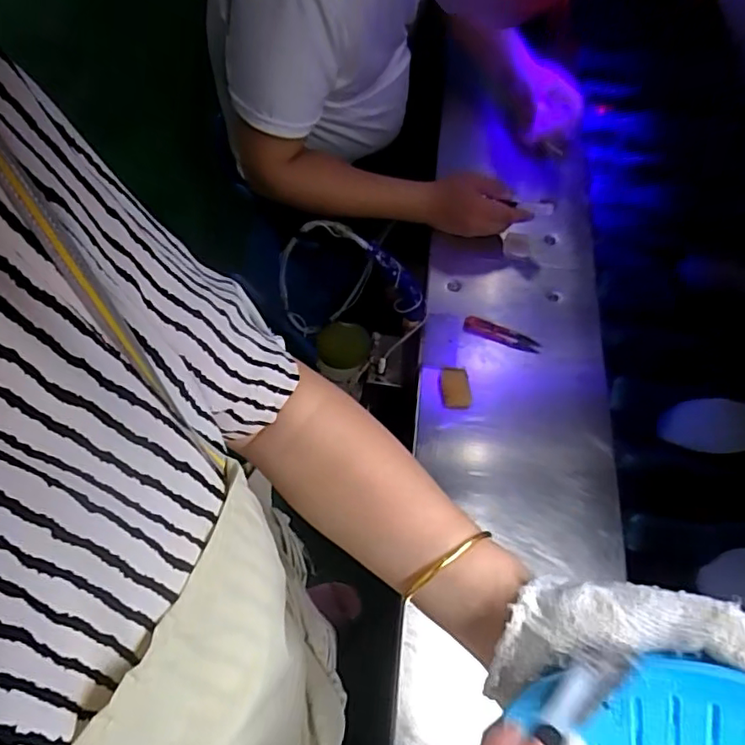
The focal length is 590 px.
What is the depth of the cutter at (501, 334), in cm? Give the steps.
Edges: (464, 321), (540, 348)
Real span across the view ≈ 10.6 cm
Span in the image = √((540 - 464)² + (348 - 321)²) = 81 px
Distance from the camera = focal length × real span / span in the image = 590 × 10.6 / 81 = 77.2 cm
